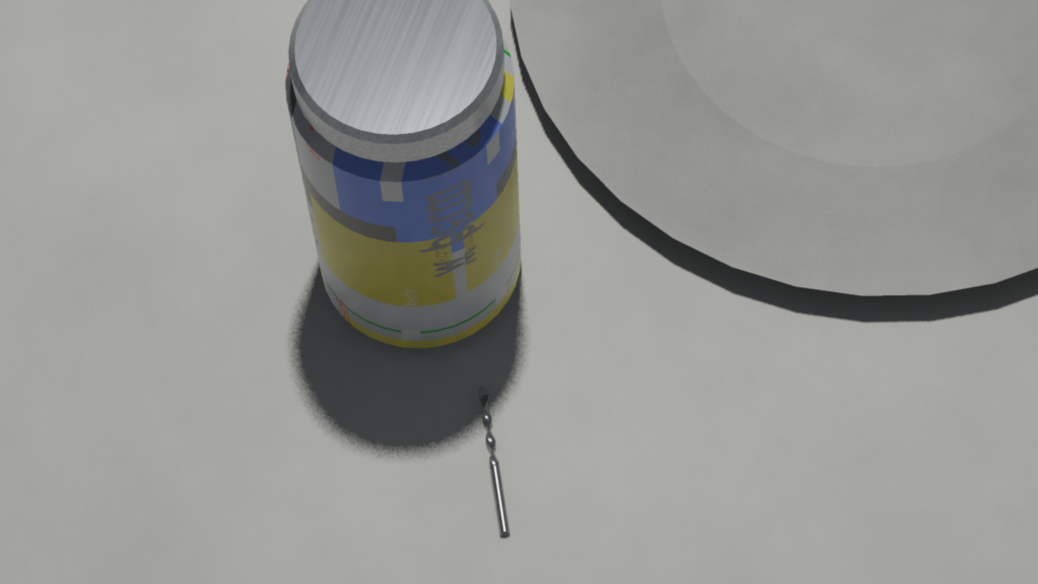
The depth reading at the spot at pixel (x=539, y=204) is 88 centimetres.
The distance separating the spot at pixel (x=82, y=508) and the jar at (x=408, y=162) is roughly 18 centimetres.
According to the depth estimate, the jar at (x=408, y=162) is 74 centimetres from the camera.
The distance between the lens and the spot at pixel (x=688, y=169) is 87 centimetres.
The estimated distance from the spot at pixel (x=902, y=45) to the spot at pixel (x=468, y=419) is 21 centimetres.
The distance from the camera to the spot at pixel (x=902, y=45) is 90 centimetres.
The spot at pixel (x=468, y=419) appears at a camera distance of 84 centimetres.
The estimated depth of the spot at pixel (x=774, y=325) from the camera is 85 centimetres.
